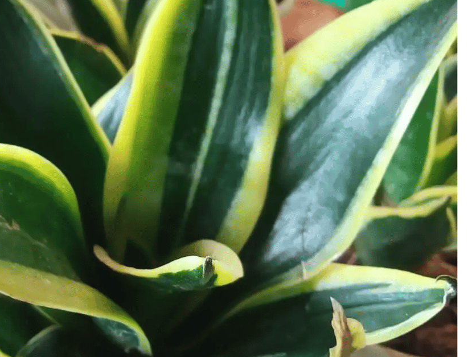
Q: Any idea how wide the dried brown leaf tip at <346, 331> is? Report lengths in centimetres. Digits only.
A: 0.6
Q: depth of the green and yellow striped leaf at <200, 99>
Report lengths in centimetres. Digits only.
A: 24.5
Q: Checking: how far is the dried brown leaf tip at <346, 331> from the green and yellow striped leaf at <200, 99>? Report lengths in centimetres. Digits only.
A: 7.0
